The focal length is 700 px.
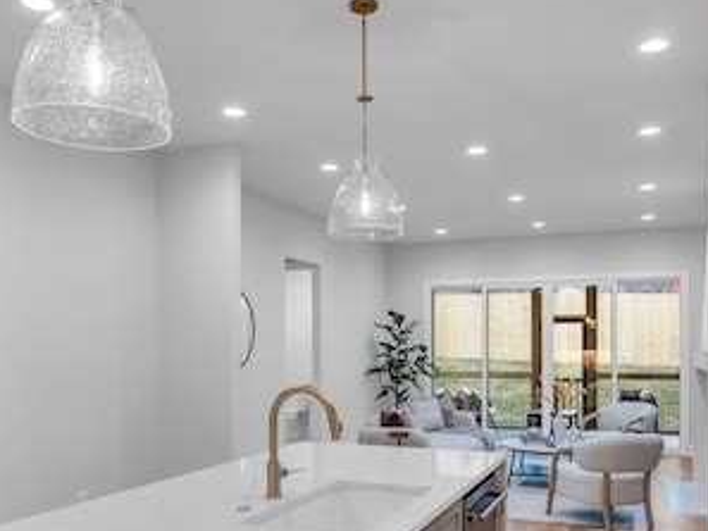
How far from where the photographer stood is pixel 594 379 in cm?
895

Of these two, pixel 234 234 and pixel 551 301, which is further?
pixel 551 301

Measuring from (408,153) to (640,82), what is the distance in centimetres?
192

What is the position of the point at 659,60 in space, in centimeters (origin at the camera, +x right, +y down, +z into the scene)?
(160, -106, 383)

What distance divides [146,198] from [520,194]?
360 cm

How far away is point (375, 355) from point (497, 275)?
1988 millimetres

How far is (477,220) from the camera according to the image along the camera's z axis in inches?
330

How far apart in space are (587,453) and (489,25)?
3.26 metres

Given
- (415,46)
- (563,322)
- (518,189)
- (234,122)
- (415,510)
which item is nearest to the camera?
(415,510)

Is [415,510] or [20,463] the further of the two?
[20,463]

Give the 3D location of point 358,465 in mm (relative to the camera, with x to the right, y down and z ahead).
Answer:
(20, 840, 2858)

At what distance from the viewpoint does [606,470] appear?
202 inches

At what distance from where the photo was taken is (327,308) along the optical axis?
818 centimetres

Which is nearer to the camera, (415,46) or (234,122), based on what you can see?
(415,46)

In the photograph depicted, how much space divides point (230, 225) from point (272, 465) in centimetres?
326

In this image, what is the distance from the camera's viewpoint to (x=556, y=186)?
6.74 meters

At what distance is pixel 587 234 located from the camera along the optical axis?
925cm

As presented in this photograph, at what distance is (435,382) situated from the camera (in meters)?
9.79

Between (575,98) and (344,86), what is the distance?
1.42 meters

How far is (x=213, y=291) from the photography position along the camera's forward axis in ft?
17.2

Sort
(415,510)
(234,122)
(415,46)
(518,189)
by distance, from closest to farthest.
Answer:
(415,510), (415,46), (234,122), (518,189)

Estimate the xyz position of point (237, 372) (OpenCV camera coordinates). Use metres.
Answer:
(-0.86, 0.80, 5.13)

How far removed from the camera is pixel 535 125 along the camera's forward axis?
4.93 meters
